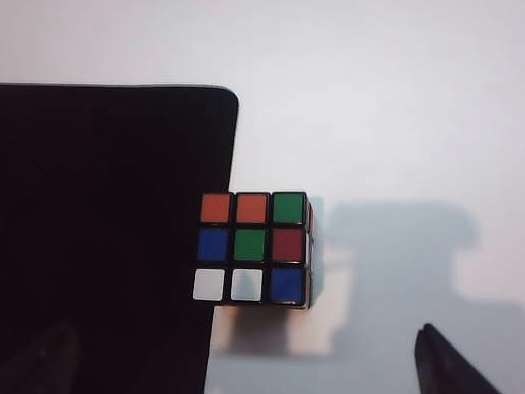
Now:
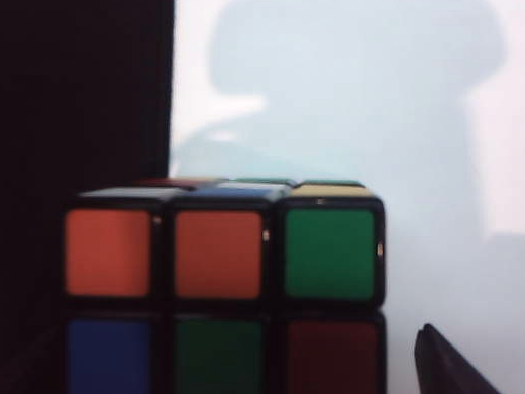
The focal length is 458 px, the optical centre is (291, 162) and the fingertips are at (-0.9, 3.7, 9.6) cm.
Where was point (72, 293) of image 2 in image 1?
[202, 221]
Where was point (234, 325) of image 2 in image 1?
[255, 231]
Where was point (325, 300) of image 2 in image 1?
[286, 223]
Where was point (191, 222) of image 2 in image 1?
[243, 198]
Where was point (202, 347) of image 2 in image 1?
[244, 239]
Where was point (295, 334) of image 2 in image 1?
[275, 235]
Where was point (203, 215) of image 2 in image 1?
[247, 195]
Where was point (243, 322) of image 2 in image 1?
[258, 230]
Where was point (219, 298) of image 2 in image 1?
[251, 222]
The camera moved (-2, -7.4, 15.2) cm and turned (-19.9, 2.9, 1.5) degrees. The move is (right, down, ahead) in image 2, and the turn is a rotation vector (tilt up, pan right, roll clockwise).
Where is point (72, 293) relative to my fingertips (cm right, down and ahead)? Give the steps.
Same point in image 1: (202, 221)
Lens distortion: small
With the camera's turn undone = (202, 221) rotated by (19.9, -2.9, -1.5) degrees = (175, 62)
Parallax in y = 62 - 293 = -231 px
Pixels from centre = 62 - 162 = -100 px
Depth = (focal length × move down - pixels from centre × move ahead) / parallax = (458 × (-7.4) - (-100) × 15.2) / (-231) = (-3389.2 - (-1520)) / (-231) = -1869.2 / (-231) = 8.1 cm
Right of the camera = (x - centre x) × depth / focal length = (72 - 291) × 8.1 / 458 = -3.9 cm
Down from the camera = (y - centre y) × depth / focal length = (293 - 162) × 8.1 / 458 = 2.3 cm
From the fingertips = (right, down, depth) - fingertips = (-3.9, 2.3, 8.1) - (-0.9, 3.7, 9.6) = (-3.0, -1.4, -1.5) cm
Would closing now pinch that exact spot? no
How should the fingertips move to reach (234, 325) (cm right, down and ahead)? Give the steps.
Same point in image 1: (255, 231)
Lens distortion: small
With the camera's turn undone = (255, 231) rotated by (19.9, -2.9, -1.5) degrees = (231, 71)
Parallax in y = 71 - 325 = -254 px
Pixels from centre = 71 - 162 = -91 px
Depth = (focal length × move down - pixels from centre × move ahead) / parallax = (458 × (-7.4) - (-91) × 15.2) / (-254) = (-3389.2 - (-1383.2)) / (-254) = -2006 / (-254) = 7.9 cm
Right of the camera = (x - centre x) × depth / focal length = (234 - 291) × 7.9 / 458 = -1.0 cm
Down from the camera = (y - centre y) × depth / focal length = (325 - 162) × 7.9 / 458 = 2.8 cm
From the fingertips = (right, down, depth) - fingertips = (-1.0, 2.8, 7.9) - (-0.9, 3.7, 9.6) = (-0.1, -0.9, -1.7) cm
Would closing now pinch that exact spot? maybe
